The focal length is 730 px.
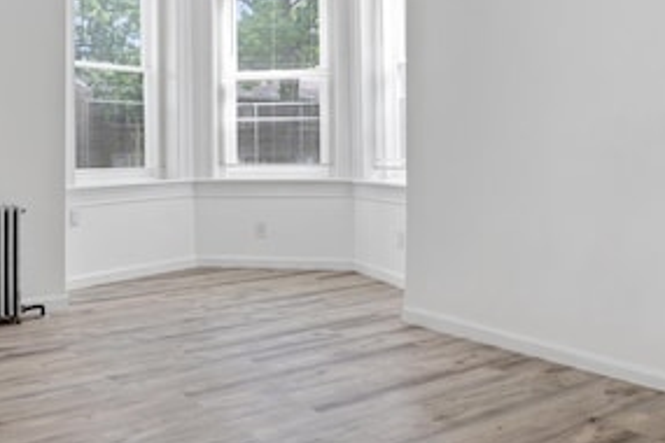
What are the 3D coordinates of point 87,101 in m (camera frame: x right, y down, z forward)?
(-1.78, -0.87, 5.05)

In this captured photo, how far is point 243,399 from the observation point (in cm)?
288

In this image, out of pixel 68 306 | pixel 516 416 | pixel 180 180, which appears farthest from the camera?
pixel 180 180

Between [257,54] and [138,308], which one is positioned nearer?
[138,308]

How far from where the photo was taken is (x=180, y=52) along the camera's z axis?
5.54 meters

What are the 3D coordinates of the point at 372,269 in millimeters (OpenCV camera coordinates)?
(267, 333, 5516)

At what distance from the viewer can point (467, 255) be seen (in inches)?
153

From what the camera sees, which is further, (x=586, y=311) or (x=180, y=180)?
(x=180, y=180)

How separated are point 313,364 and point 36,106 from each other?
86.4 inches

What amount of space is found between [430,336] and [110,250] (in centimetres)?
246

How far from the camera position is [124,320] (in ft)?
13.4

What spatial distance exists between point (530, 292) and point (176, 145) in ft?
10.1

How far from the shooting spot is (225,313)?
14.1 feet

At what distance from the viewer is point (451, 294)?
13.1 ft

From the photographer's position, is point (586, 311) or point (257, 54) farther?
point (257, 54)

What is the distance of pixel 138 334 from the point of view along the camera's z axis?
3800 mm

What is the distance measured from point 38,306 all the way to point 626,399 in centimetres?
302

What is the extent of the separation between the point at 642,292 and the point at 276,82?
3376 millimetres

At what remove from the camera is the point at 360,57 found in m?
5.46

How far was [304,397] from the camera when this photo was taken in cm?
293

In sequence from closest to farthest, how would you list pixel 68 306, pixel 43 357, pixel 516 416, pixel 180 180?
1. pixel 516 416
2. pixel 43 357
3. pixel 68 306
4. pixel 180 180

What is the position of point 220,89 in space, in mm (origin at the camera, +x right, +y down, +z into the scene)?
(-912, -1067, 5734)

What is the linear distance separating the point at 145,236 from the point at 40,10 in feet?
6.53
